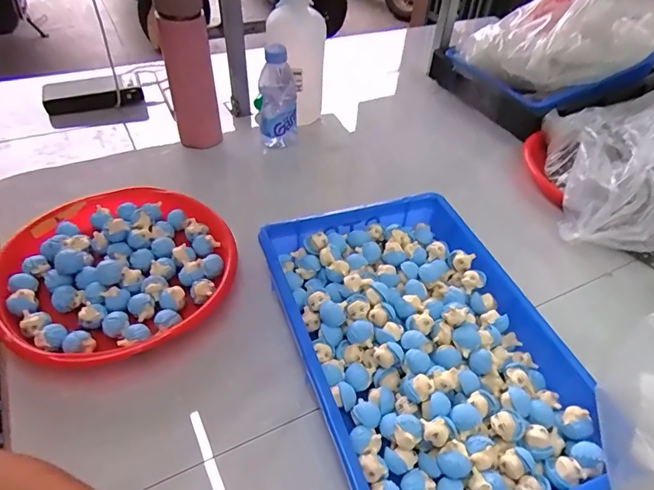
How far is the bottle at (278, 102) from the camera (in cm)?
70.5
